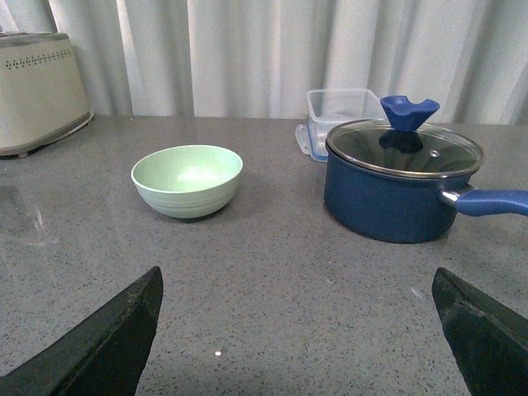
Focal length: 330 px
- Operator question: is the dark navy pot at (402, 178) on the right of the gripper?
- Yes
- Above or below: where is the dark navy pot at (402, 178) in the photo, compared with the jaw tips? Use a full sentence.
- In the photo, the dark navy pot at (402, 178) is above the jaw tips.
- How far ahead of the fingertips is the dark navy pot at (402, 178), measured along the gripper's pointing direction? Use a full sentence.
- Looking down the gripper's axis, the fingertips are behind the dark navy pot at (402, 178) by 202 mm.
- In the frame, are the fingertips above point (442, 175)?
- No.
